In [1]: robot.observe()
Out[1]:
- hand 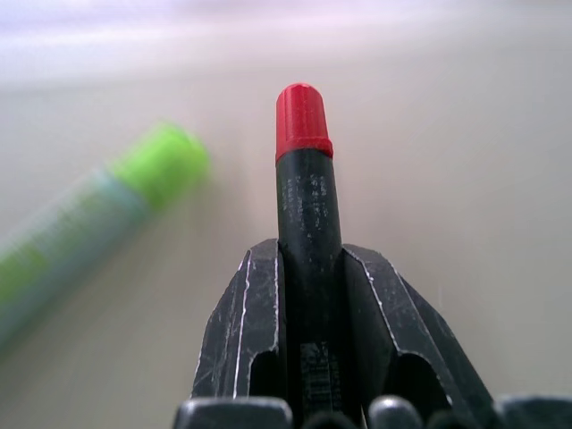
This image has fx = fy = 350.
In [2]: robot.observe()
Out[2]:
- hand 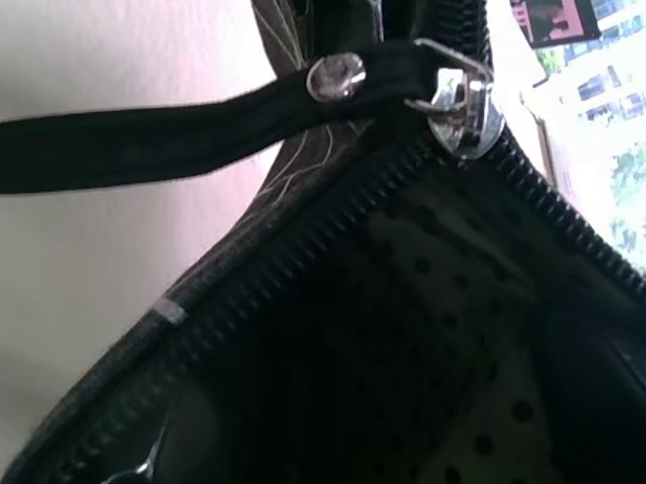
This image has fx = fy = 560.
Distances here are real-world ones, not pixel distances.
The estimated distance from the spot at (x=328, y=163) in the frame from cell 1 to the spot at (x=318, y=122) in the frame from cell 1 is 1.4 cm.
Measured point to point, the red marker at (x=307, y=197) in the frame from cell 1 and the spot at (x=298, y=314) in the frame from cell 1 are 3.0 cm apart.
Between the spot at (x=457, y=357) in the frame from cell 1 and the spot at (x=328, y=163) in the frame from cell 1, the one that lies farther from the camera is the spot at (x=328, y=163) in the frame from cell 1.
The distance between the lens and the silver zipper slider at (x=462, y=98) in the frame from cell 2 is 6.5 cm.
